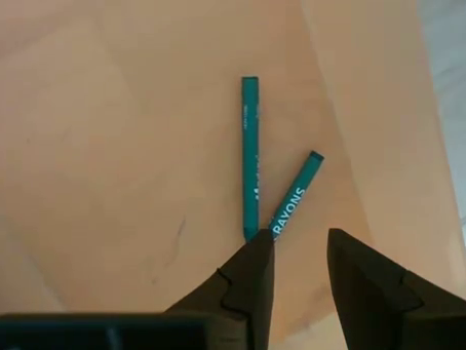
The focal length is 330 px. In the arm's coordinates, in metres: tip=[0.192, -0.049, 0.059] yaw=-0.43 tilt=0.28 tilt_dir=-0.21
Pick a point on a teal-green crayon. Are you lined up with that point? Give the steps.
Teal-green crayon: pixel (295, 194)
Going straight down, the gripper lands at: (257, 191)
Offset right in the picture ≈ 0.019 m
Offset up in the picture ≈ -0.003 m
Picture right, in the arm's axes = (cos(yaw), sin(yaw)) = (cos(-0.43), sin(-0.43)) = (0.909, -0.417)
Picture up, in the arm's axes = (-sin(yaw), cos(yaw)) = (0.417, 0.909)
Move = offset right * picture right + offset up * picture up = 0.019 * (0.909, -0.417) + (-0.003) * (0.417, 0.909) = (0.016, -0.011) m
Target = tip + move = (0.192, -0.049) + (0.016, -0.011) = (0.208, -0.060) m
Length of the move = sqrt(0.016^2 + (-0.011)^2) = 0.019 m
Lined up (within 0.02 m)? 0.019 < 0.02, so yes
